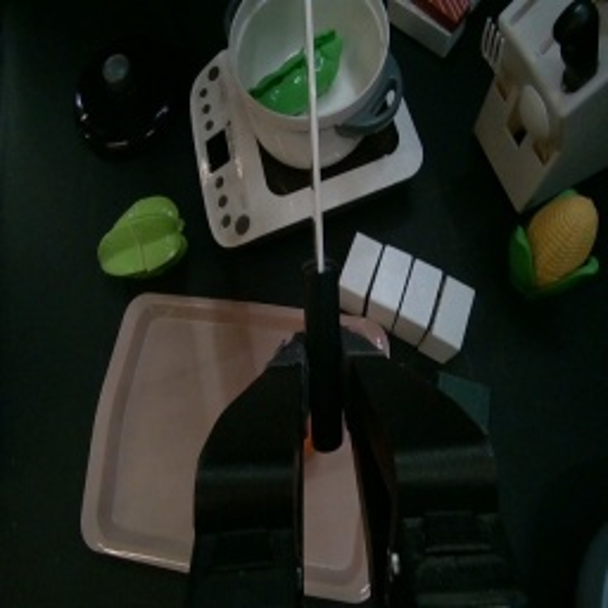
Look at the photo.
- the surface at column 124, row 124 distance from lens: 37 centimetres
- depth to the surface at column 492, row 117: 33 centimetres
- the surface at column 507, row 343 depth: 31 centimetres
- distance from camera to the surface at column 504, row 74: 29 centimetres
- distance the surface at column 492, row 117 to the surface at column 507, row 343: 15 centimetres
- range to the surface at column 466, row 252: 34 centimetres
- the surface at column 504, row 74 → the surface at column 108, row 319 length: 37 centimetres
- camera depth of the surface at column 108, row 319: 34 centimetres
